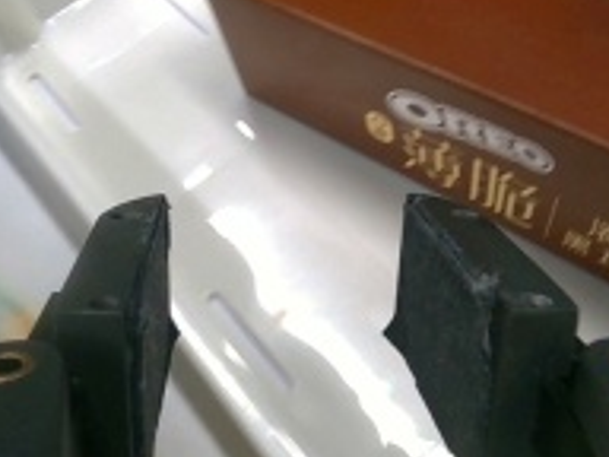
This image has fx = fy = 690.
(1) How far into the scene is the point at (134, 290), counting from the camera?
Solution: Approximately 7.6cm.
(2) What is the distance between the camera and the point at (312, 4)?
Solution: About 16.5cm from the camera.
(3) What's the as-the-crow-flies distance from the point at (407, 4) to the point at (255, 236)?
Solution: Somewhere around 7.6cm.
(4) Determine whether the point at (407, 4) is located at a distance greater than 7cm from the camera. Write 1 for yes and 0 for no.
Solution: 1
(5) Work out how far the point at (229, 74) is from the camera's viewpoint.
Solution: 23.0cm.
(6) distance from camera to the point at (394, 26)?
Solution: I'd estimate 15.8cm.
